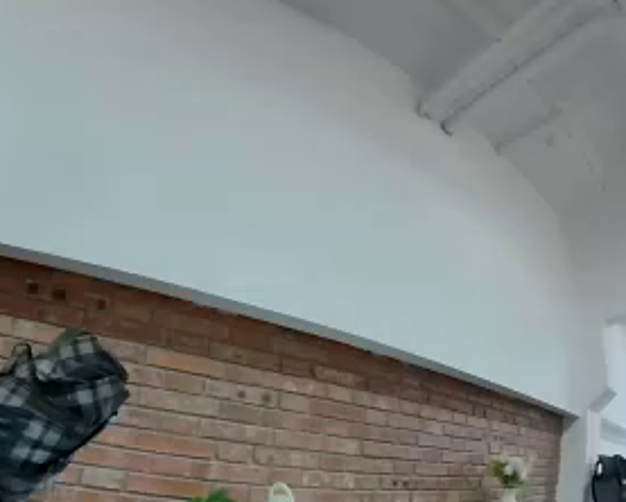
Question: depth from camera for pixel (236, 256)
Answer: approx. 99.6 cm

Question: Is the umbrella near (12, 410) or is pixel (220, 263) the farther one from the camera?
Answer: pixel (220, 263)

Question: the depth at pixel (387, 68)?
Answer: approx. 214.3 cm

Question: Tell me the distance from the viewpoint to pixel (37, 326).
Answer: approx. 70.0 cm

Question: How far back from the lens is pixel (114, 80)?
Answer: approx. 104.4 cm

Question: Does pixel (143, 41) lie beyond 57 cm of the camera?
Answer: yes

